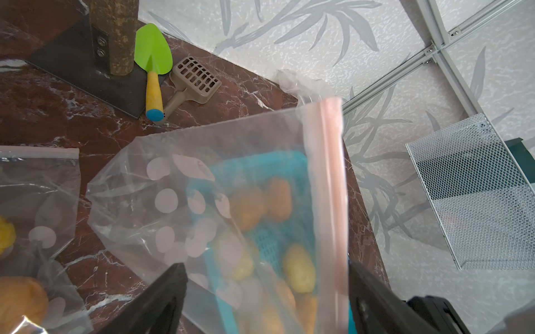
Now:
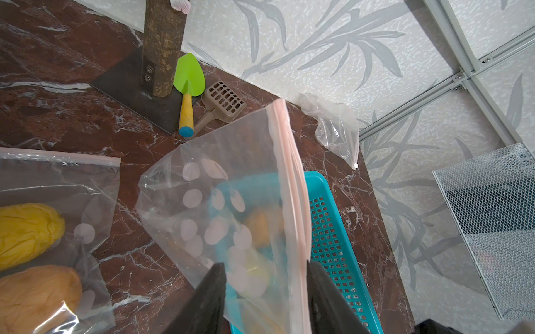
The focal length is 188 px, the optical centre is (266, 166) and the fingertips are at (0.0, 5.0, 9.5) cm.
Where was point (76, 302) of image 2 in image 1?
[41, 313]
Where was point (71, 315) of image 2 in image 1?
[37, 328]
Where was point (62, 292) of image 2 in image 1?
[21, 306]
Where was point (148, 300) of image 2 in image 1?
[130, 298]
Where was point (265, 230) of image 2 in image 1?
[248, 213]
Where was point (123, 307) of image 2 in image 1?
[101, 308]
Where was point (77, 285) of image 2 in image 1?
[39, 295]
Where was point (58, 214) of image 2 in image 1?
[3, 219]
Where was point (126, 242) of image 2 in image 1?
[96, 241]
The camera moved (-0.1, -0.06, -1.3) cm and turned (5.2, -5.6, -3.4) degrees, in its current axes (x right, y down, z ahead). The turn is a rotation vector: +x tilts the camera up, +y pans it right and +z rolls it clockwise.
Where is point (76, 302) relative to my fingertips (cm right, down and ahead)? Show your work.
Same point in image 1: (41, 313)
Lens distortion: small, but non-square pixels can throw off triangulation
Depth ≈ 19.5 cm
Right of the camera ≈ -19.8 cm
Down from the camera ≈ 13.4 cm
From the fingertips = (right, down, depth) − fingertips = (-19.8, 13.4, 19.5) − (0.0, 5.0, 9.5) = (-19.8, 8.4, 10.0) cm
Is that point where the fingertips would close? no
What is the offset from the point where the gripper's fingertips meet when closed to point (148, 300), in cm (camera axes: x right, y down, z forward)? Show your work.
Same point in image 1: (130, 298)
Lens distortion: small
With the camera's turn undone = (130, 298) rotated by (-5.2, 5.6, 3.4) degrees = (141, 307)
Parallax in x = 141 − 148 = -7 px, too small to triangulate
Depth ≈ 25.5 cm
Right of the camera ≈ -16.0 cm
Down from the camera ≈ 17.2 cm
From the fingertips = (right, down, depth) − fingertips = (-16.0, 17.2, 25.5) − (0.0, 5.0, 9.5) = (-16.0, 12.2, 16.0) cm
Is that point where the fingertips would close? no
